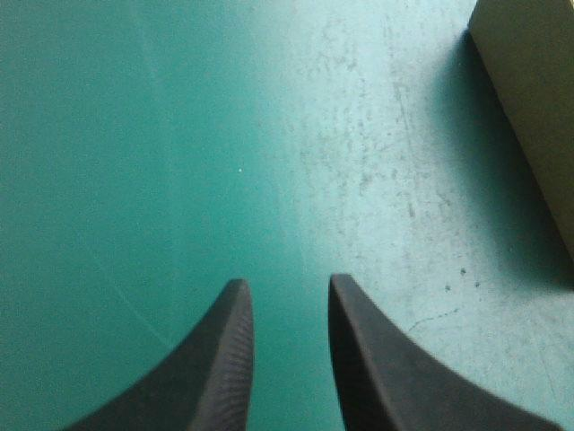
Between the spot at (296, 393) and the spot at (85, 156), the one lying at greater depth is the spot at (85, 156).
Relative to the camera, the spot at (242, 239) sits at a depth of eleven inches.
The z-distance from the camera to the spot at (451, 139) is eleven inches.
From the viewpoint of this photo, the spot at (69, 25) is twelve inches away.
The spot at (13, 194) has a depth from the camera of twelve inches.
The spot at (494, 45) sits eleven inches from the camera.
